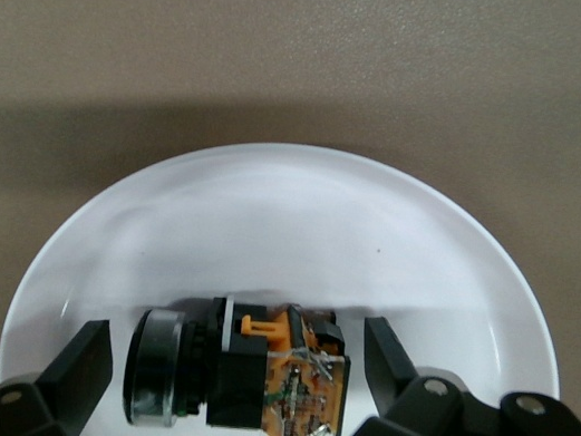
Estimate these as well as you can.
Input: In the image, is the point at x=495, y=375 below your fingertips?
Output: Yes.
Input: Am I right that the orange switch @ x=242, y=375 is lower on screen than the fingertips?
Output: Yes.
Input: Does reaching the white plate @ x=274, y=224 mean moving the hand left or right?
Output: Relative to the end effector, the white plate @ x=274, y=224 falls on the right.
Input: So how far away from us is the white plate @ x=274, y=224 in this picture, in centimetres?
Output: The white plate @ x=274, y=224 sits 14.6 centimeters from the camera.
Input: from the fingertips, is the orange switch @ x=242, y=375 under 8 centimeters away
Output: Yes
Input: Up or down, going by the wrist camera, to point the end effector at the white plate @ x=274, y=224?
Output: In my own camera frame, to point at the white plate @ x=274, y=224 I have to go up.
